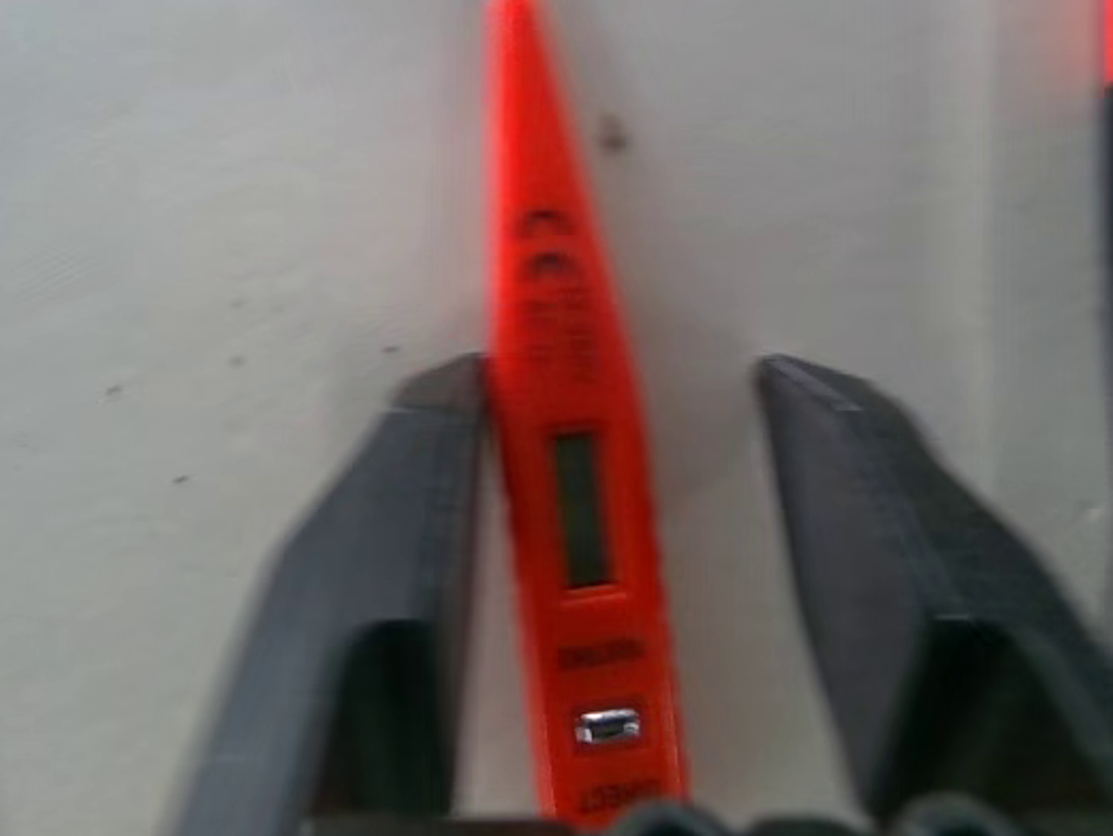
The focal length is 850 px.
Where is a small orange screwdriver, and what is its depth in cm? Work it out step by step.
Position in the image: (562, 469)
Edge pixels: (492, 349), (623, 333)
Apparent size = √((623 - 492)² + (349 - 333)²) = 132 px
Physical size ≈ 1.5 cm
Distance = focal length × physical size / apparent size = 850 × 1.5 / 132 = 9.7 cm
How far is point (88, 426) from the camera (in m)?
0.100
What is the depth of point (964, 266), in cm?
10.8
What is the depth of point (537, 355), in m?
0.095
